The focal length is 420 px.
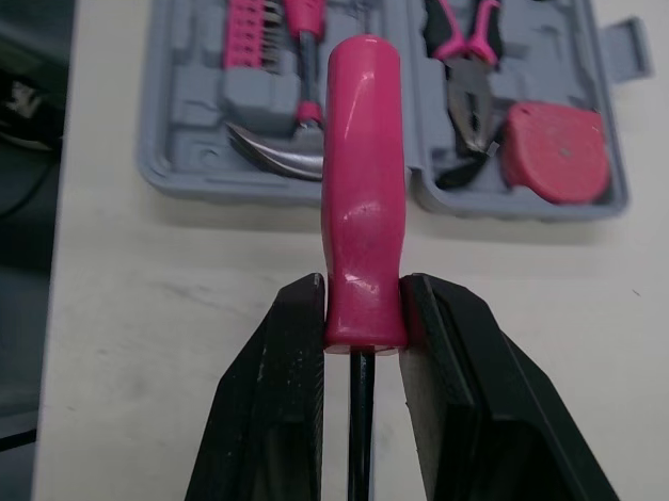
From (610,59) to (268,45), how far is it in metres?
0.19

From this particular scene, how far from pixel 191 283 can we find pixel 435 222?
116 mm

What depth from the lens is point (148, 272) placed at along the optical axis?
0.17m

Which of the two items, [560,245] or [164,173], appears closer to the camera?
[164,173]

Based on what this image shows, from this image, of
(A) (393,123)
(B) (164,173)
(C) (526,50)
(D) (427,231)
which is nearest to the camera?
(A) (393,123)

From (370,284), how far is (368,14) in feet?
0.57

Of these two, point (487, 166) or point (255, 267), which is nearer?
point (255, 267)

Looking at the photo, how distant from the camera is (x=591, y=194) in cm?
20.5

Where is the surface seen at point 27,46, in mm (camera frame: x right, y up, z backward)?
(-216, 144, -292)

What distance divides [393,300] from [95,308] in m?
0.13

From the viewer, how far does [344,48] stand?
0.11 metres

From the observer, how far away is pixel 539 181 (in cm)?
20.0

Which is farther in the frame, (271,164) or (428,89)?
(428,89)

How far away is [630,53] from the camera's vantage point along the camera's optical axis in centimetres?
22.5

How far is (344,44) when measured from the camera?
0.370ft

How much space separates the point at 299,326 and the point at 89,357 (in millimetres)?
127

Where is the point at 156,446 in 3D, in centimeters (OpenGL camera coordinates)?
(-6.9, -7.5, -15.8)

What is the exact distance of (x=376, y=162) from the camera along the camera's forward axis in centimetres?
10.1

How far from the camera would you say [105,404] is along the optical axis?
0.519 ft

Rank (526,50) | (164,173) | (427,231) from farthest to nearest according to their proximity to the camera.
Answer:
(526,50) > (427,231) > (164,173)

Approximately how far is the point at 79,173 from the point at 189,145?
0.156ft

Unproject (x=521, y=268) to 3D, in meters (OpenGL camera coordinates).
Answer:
(0.093, -0.009, -0.207)

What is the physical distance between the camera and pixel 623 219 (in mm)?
227
